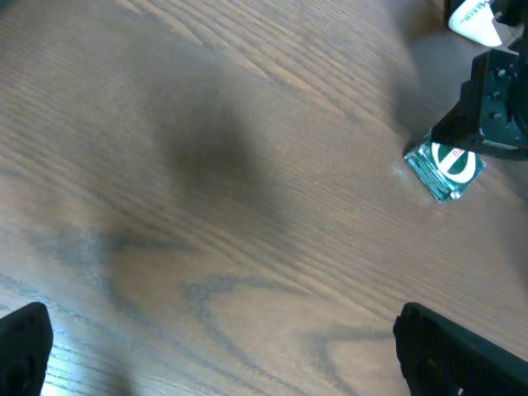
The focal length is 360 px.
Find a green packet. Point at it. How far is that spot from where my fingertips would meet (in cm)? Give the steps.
Where the fingertips would meet: at (217, 325), depth ≈ 9.5 cm
Green packet: at (446, 166), depth ≈ 35.0 cm
Forward = object depth − fingertip depth = 35.0 − 9.5 = 25.5 cm
Right of the fingertips ≈ 22.3 cm
Down from the fingertips ≈ -6.5 cm
Total distance = √(forward² + right² + down²) = √(25.5² + 22.3² + (-6.5)²) = 34.5 cm
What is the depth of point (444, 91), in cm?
40.9
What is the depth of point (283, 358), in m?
0.285
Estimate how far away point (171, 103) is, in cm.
30.8
